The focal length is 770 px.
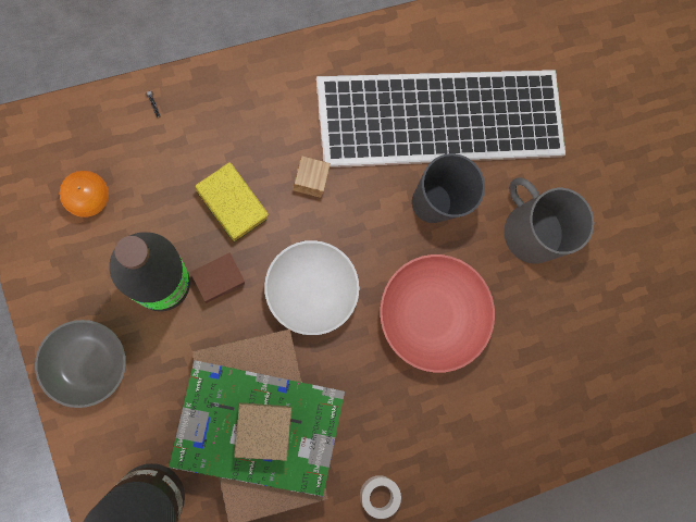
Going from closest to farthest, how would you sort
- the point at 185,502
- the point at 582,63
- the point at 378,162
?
1. the point at 185,502
2. the point at 378,162
3. the point at 582,63

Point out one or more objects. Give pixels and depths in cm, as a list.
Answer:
- bowl (311, 287): 105.6 cm
- cube (311, 176): 103.8 cm

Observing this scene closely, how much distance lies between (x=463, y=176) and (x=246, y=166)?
29.9cm

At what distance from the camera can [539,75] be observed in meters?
1.135

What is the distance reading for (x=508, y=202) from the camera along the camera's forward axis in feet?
3.664

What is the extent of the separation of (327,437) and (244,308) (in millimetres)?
210

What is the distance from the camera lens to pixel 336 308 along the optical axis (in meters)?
1.047

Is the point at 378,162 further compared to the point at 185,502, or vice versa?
the point at 378,162

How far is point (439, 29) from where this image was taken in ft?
3.728

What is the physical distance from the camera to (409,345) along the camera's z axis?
1.058 meters

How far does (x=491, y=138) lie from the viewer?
1.110 m

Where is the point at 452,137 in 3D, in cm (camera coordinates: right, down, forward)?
(15.0, -17.7, 109.9)

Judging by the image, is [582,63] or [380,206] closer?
[380,206]

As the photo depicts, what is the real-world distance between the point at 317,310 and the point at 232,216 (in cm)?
17.1

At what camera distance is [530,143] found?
1115 millimetres

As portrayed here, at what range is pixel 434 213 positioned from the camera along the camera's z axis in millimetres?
1003

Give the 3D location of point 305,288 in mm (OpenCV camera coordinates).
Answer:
(-59, 38, 1054)

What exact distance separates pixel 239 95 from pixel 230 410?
0.436 meters
